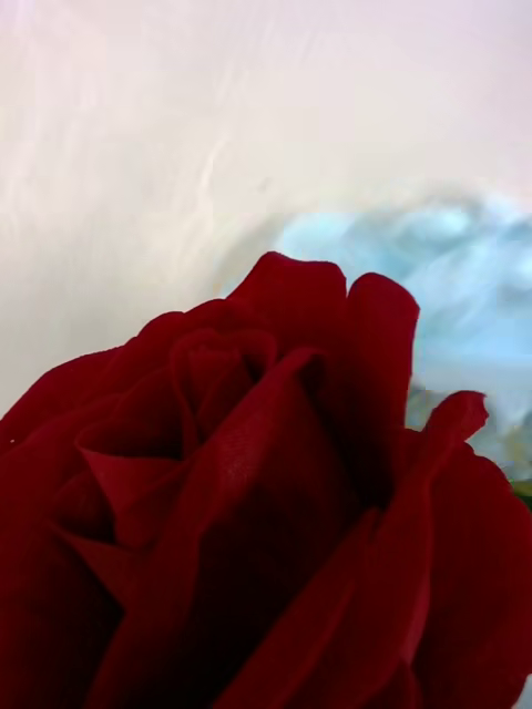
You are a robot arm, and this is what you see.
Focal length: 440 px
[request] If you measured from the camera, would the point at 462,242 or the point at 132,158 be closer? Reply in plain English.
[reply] The point at 132,158 is closer to the camera.
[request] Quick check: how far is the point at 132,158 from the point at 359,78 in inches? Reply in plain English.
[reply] My estimate is 3.1 inches.
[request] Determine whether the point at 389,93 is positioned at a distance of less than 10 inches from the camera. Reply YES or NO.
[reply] YES
